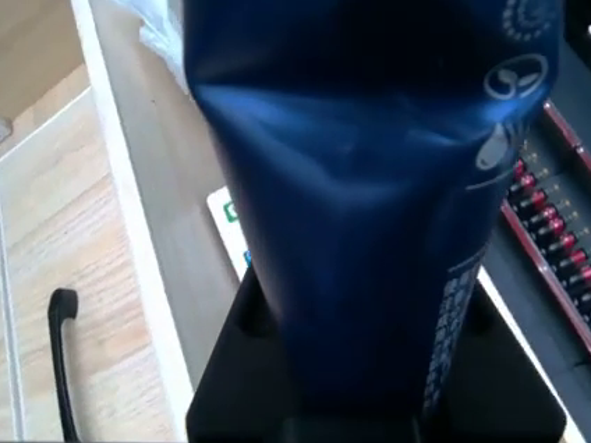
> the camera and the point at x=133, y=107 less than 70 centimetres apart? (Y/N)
Y
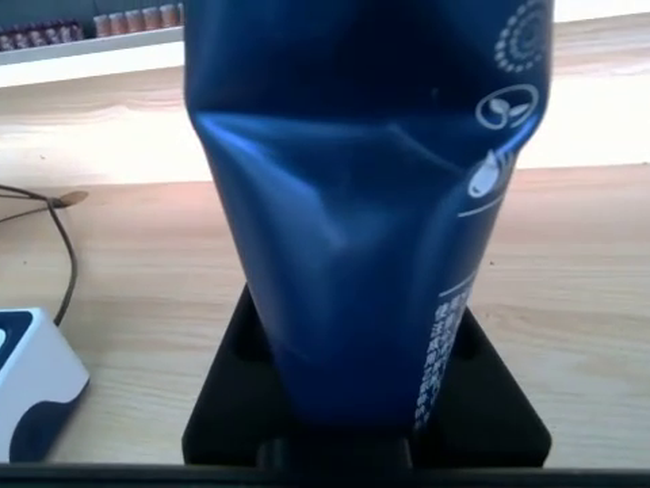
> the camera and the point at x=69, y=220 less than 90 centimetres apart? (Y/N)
Y
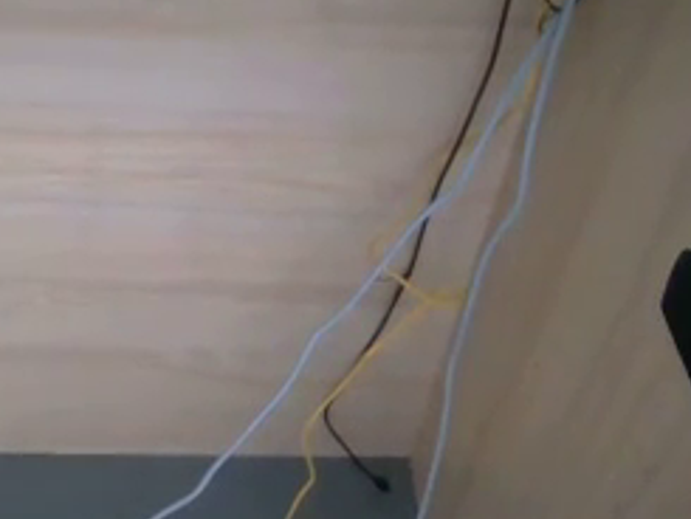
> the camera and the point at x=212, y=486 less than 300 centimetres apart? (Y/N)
Y
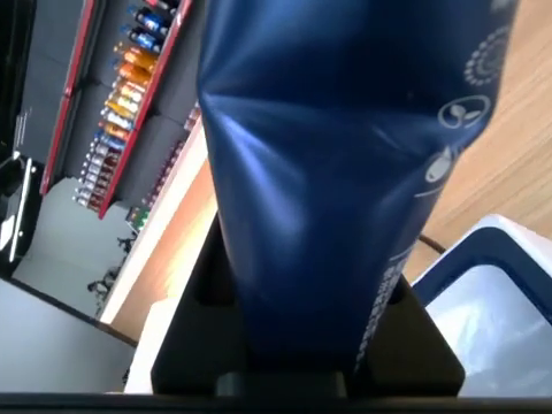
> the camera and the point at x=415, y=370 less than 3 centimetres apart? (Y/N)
N
